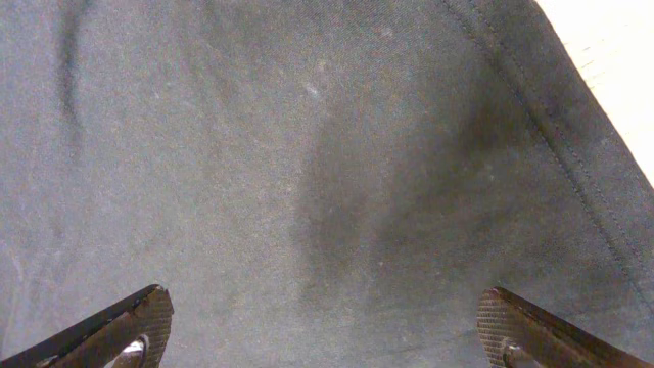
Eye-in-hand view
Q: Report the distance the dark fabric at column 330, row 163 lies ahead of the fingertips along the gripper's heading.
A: 3.1 inches
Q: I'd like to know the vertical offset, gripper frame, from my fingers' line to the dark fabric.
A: 0.5 inches up
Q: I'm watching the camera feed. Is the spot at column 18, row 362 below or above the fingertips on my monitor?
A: below
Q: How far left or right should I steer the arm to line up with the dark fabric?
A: 0.1 inches to the right
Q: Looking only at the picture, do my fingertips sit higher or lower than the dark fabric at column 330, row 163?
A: lower
